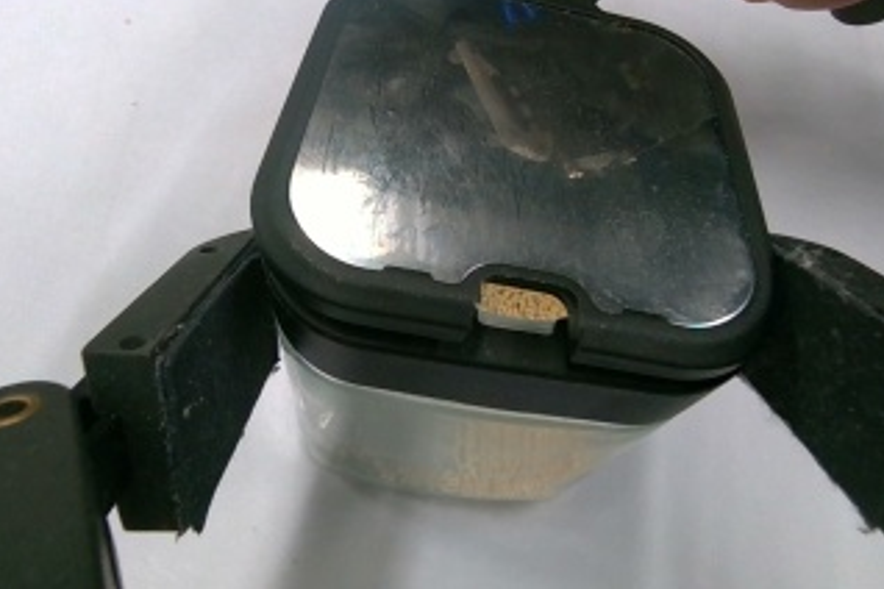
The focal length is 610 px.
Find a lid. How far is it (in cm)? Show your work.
Location: (507, 145)
Edge pixels: (275, 131), (758, 211)
Span in the image = √((758 - 275)² + (211 - 131)²) = 490 px
Real span ≈ 6.9 cm
Distance from the camera = focal length × real span / span in the image = 610 × 6.9 / 490 = 8.6 cm
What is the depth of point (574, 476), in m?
0.118
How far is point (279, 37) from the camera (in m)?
0.227
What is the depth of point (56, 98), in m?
0.196
